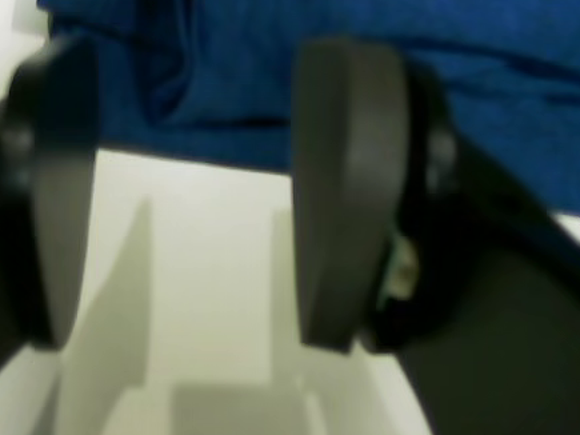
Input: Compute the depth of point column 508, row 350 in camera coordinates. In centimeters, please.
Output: It's about 7.8 centimeters away.
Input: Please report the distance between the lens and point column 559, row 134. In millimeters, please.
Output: Approximately 235 millimeters.
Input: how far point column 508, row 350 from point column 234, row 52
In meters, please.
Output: Straight line: 0.135 meters.
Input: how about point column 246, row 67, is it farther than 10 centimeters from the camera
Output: Yes.
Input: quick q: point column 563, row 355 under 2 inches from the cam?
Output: No.
